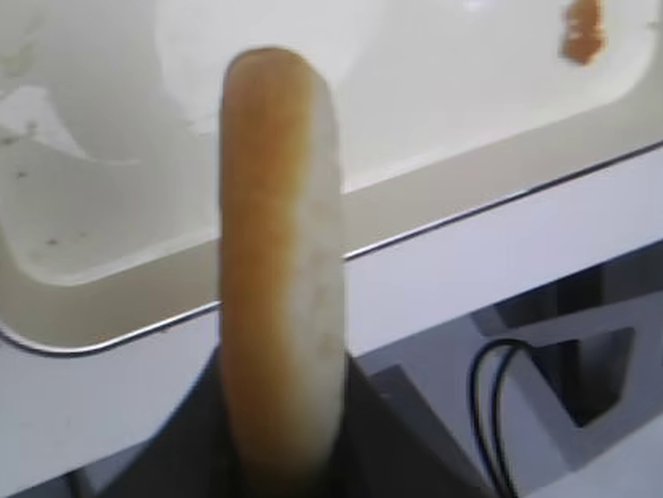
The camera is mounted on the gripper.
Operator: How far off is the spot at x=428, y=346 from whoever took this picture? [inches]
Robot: Roughly 21.6 in.
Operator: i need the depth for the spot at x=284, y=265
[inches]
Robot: Somewhere near 3.4 in.
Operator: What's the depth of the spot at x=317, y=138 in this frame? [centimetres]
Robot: Around 9.1 cm.
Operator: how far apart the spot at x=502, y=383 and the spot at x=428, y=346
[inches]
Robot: About 2.4 in.
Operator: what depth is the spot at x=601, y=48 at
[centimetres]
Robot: 28.1 cm or so.
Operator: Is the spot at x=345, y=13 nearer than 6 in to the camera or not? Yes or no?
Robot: No
